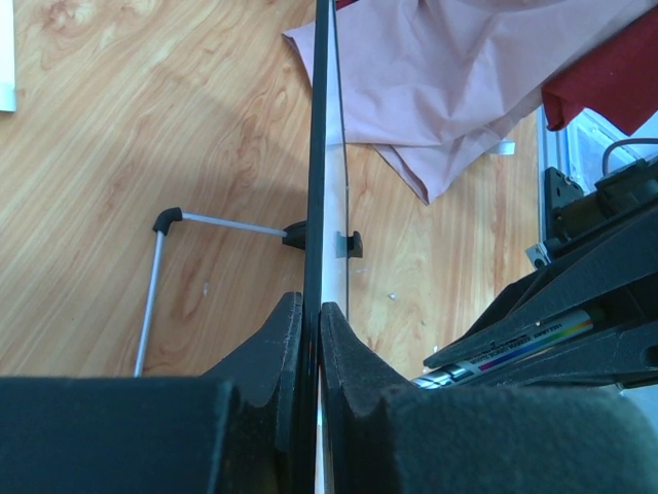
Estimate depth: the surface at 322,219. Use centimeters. Roughly 14.7 centimeters from the viewpoint.
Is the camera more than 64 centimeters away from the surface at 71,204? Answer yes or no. No
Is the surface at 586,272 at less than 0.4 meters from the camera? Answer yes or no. Yes
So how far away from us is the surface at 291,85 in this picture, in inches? Around 17.9 inches.
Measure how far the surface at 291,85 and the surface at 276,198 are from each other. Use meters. Somewhere around 0.139 meters.
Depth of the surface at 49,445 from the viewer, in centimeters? Estimated at 3.0 centimeters.
